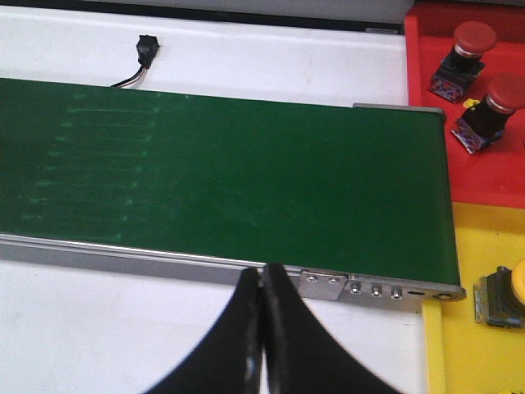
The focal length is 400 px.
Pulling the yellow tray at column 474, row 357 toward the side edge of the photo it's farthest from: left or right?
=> left
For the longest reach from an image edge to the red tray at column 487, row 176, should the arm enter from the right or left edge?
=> left
